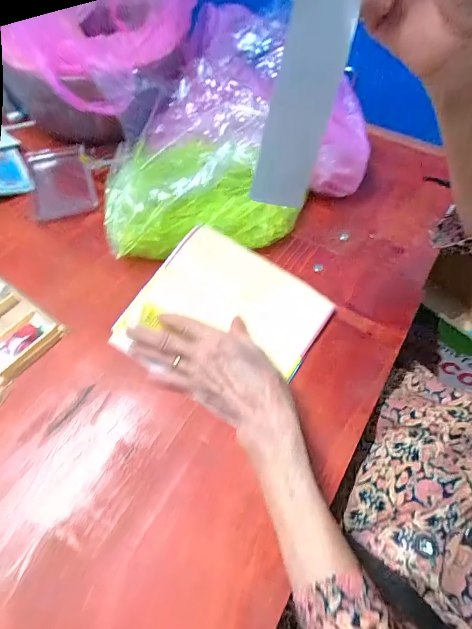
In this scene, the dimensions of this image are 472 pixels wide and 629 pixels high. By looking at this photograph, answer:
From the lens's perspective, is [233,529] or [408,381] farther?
[408,381]

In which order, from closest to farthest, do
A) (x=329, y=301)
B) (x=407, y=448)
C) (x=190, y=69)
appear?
(x=407, y=448) < (x=329, y=301) < (x=190, y=69)

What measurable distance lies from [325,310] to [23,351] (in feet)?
1.020

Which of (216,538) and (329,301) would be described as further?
(329,301)

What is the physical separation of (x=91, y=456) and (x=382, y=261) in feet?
1.267

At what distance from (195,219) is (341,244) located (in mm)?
188

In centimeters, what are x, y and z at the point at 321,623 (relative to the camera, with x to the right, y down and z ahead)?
(5.1, 18.5, 21.0)

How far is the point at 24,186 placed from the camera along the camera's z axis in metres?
0.480

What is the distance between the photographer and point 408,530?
26.3 cm

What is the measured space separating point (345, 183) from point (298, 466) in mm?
376

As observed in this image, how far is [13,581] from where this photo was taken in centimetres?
25.3

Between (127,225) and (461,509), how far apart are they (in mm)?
410

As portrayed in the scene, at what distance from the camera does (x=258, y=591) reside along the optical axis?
0.840ft

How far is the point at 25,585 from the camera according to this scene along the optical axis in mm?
252

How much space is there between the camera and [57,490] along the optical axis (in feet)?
0.938

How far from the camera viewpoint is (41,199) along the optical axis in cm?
47.5

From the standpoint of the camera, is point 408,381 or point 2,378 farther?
point 408,381

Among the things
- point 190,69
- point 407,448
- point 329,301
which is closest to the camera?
point 407,448

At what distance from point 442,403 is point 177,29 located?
2.016ft

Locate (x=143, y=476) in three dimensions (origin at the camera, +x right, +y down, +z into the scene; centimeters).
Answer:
(-7.8, 13.7, 29.7)

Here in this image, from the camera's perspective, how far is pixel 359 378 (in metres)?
0.351

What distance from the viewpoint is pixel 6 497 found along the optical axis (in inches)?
11.14

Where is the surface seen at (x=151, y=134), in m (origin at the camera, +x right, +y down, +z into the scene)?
(-0.108, -0.228, 0.446)
